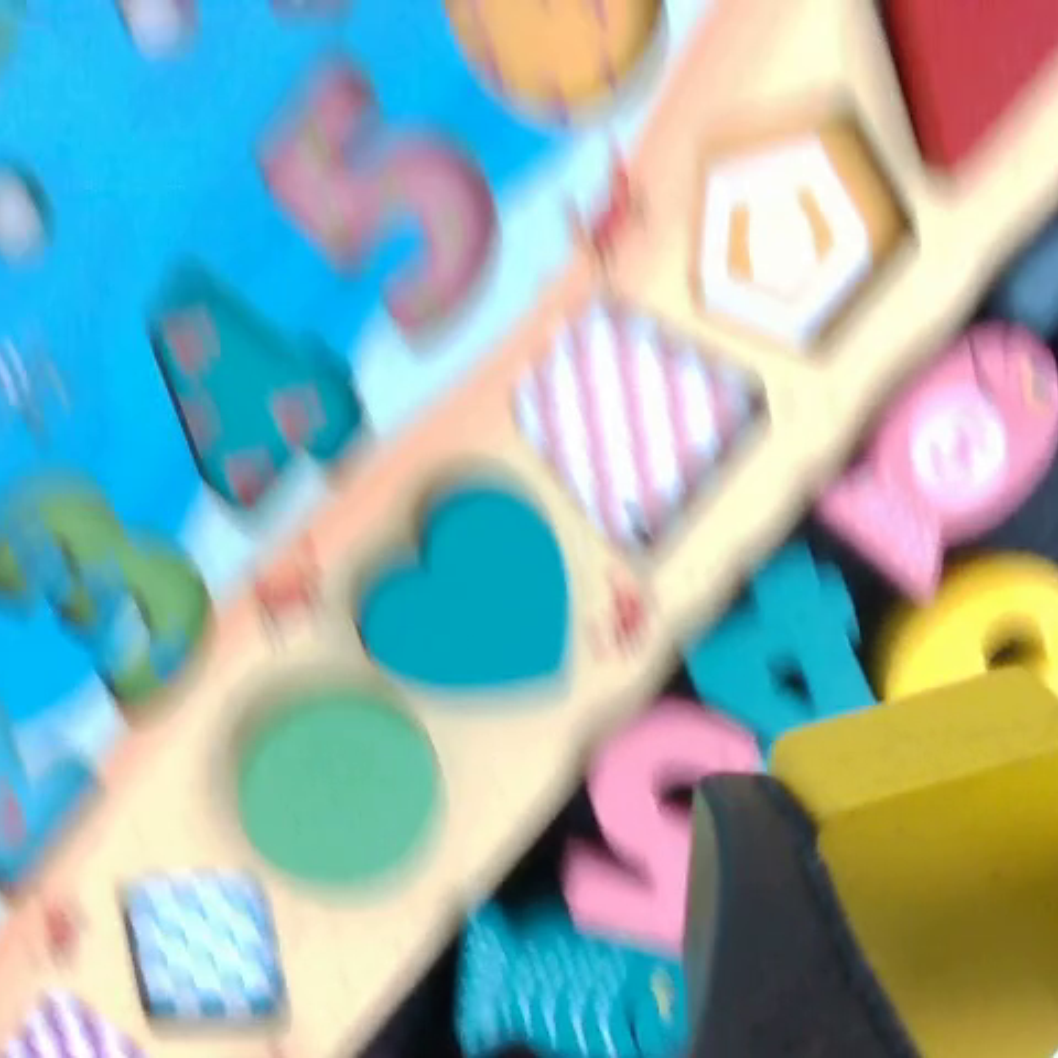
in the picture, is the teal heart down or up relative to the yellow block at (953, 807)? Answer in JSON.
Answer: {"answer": "up"}
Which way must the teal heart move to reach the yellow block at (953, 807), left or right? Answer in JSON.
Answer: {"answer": "right"}
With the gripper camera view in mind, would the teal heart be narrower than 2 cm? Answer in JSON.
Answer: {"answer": false}
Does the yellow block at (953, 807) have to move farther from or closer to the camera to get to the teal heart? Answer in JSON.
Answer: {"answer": "farther"}
